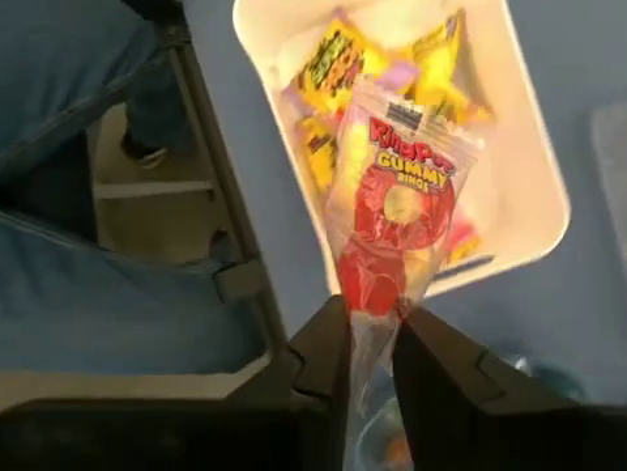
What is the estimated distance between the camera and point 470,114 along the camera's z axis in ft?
0.866

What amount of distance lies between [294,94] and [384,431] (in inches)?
10.00

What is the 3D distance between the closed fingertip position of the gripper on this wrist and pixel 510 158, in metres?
0.199

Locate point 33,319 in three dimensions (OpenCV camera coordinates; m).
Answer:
(-0.341, 0.103, 0.532)

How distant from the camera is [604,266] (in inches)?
11.84

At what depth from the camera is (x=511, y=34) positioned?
21.4 cm

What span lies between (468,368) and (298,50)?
27.7cm

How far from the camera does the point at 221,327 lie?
546 mm

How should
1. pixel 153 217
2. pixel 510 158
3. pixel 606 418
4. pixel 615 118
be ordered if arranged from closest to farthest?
pixel 606 418 < pixel 510 158 < pixel 615 118 < pixel 153 217

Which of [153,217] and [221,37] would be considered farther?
[153,217]

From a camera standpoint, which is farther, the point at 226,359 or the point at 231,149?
the point at 226,359

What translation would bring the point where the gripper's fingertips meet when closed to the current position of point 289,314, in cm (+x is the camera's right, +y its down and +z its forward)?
(-3.5, 4.1, 21.7)

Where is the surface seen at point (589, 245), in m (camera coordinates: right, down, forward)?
(0.203, 0.007, 0.300)

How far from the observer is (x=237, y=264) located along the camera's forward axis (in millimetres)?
322

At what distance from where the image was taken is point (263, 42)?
265mm

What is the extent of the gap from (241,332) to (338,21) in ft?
1.307

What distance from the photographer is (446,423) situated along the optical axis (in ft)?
0.224

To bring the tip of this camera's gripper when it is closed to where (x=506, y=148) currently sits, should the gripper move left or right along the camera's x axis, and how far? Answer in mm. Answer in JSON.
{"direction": "right", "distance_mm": 106}

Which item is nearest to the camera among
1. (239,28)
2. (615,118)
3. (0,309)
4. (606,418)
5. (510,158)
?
(606,418)

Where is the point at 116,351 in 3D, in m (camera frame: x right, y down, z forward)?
(-0.249, 0.147, 0.550)

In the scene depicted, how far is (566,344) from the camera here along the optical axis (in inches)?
12.22

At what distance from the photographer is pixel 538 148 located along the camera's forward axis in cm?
22.4

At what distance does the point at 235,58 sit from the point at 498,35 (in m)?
0.178

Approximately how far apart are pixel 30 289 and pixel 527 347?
54.7 centimetres

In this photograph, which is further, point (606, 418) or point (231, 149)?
point (231, 149)

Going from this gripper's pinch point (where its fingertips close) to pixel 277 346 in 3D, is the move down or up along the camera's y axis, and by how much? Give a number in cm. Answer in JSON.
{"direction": "down", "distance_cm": 6.7}
